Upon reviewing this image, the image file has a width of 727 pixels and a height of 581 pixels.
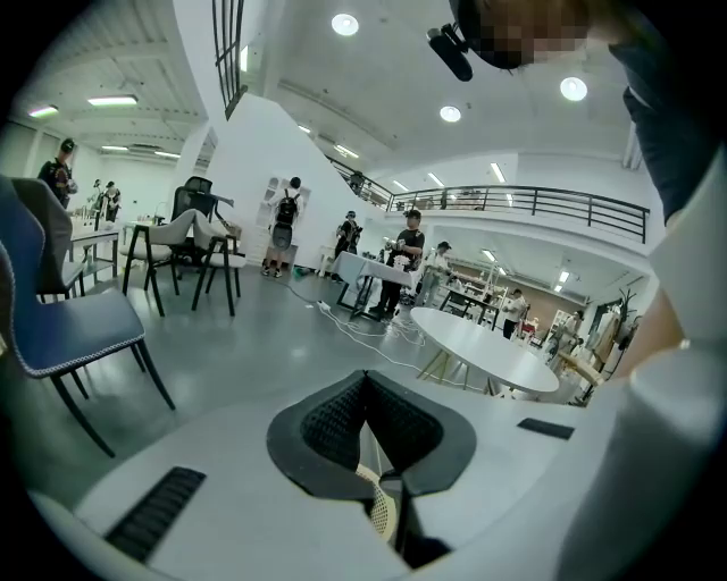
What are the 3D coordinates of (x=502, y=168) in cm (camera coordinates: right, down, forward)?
(553.3, -463.9, 491.5)

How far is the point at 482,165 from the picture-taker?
5.356 meters

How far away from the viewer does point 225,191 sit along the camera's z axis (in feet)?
9.493

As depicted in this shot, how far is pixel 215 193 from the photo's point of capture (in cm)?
280.0

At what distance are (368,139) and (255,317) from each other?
29.343ft

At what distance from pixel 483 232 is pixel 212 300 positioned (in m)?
5.787

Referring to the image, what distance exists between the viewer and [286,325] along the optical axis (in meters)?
1.551

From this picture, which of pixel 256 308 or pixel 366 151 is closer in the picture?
pixel 256 308

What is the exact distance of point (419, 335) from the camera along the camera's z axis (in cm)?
246.8

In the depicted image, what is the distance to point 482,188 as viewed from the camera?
435.2cm

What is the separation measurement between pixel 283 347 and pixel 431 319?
112.8cm

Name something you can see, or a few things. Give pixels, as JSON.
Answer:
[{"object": "table", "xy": [483, 346]}]

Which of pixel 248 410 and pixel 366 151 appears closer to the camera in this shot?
pixel 248 410

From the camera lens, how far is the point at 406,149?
6648 millimetres

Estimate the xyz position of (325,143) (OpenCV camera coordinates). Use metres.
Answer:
(-1.993, -7.502, 7.485)

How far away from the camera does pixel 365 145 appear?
23.730 ft

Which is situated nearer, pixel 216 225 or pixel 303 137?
pixel 216 225

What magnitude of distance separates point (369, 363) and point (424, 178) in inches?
392.08
